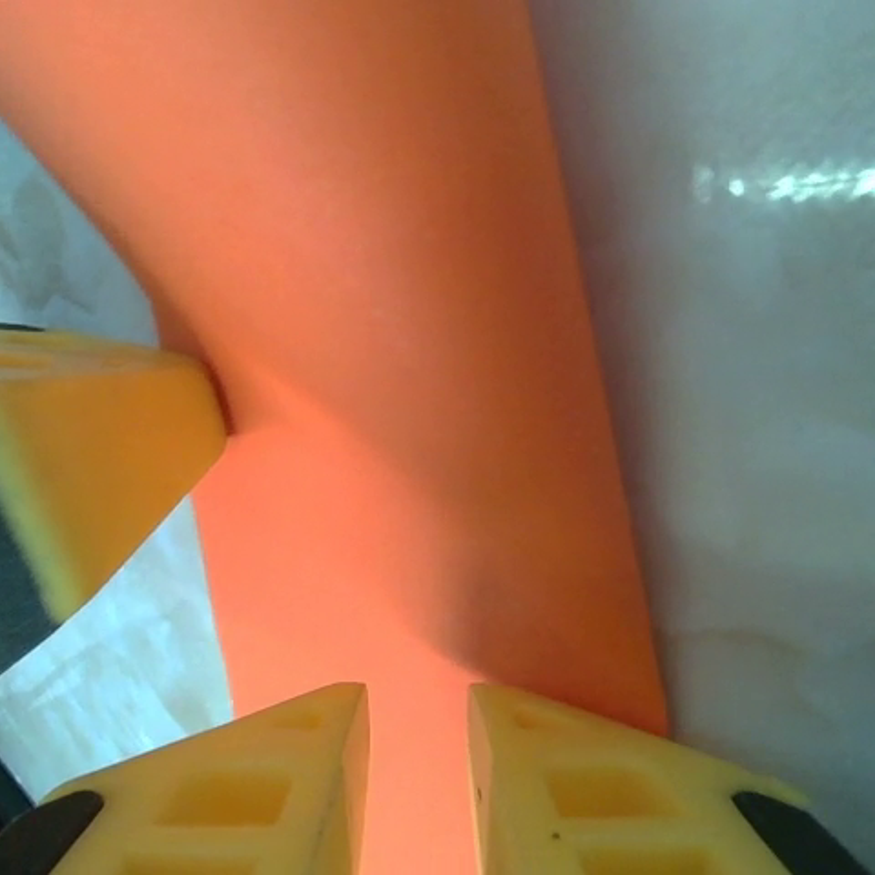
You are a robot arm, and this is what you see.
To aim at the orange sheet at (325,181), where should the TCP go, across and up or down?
Left by 0.012 m and up by 0.063 m.
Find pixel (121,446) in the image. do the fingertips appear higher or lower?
Lower.
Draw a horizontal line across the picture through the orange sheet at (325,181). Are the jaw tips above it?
No.
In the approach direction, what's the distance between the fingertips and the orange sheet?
Around 0.024 m.
